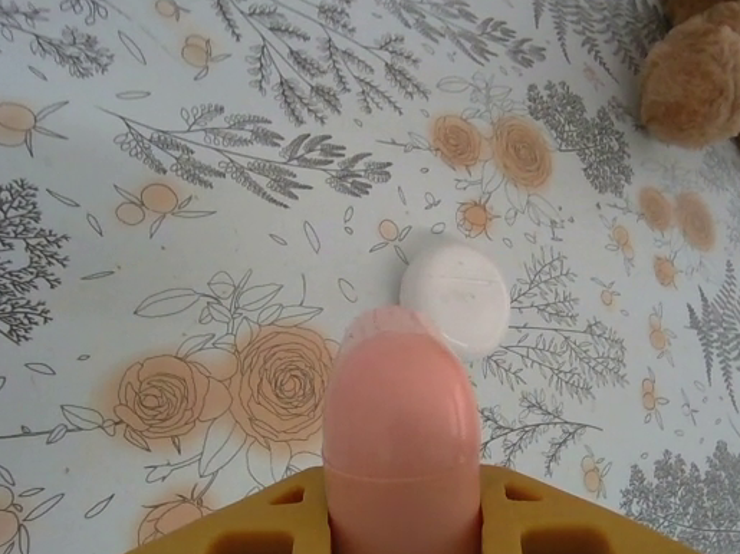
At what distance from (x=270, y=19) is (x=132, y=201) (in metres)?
0.10

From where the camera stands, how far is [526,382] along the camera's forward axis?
25.3 centimetres

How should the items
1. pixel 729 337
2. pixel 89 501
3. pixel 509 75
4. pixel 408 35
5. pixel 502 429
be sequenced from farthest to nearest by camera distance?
1. pixel 729 337
2. pixel 509 75
3. pixel 408 35
4. pixel 502 429
5. pixel 89 501

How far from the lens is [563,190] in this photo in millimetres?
298

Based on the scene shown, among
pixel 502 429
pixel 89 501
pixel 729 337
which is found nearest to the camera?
pixel 89 501

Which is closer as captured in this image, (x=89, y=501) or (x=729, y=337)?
(x=89, y=501)

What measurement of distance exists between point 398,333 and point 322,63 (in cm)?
19.3

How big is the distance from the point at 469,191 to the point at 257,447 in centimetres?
14.9

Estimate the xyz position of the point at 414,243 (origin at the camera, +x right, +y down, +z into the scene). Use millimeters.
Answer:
(19, -14, 243)

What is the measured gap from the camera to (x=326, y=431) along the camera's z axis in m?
0.08

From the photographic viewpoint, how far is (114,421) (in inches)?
6.81

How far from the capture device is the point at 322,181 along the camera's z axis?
9.03 inches

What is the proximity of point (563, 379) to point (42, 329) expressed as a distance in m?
0.21

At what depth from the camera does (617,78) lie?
351 millimetres

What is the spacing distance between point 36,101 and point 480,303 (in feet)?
0.56

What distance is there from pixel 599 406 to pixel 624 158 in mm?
154

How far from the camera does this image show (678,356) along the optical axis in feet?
1.02

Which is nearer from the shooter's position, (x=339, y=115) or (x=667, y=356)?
(x=339, y=115)

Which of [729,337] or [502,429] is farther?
[729,337]

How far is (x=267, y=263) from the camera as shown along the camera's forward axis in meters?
0.21

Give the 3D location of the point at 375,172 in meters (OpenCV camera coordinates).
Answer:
(0.003, -0.044, 0.243)

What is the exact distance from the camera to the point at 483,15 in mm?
304

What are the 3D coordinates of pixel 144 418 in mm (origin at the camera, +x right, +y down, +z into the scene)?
(-70, 44, 177)
